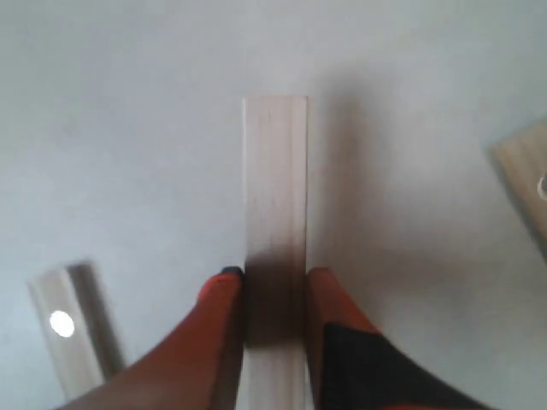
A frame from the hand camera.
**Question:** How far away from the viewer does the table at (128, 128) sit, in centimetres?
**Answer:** roughly 14.4 centimetres

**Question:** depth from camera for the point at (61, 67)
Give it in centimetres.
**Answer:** roughly 14.6 centimetres

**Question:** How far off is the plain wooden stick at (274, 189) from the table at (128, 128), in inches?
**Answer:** roughly 2.7 inches

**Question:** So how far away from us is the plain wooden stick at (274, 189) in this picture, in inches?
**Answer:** roughly 4.0 inches

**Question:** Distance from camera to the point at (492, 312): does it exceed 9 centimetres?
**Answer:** yes

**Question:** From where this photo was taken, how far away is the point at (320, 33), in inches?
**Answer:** roughly 5.2 inches

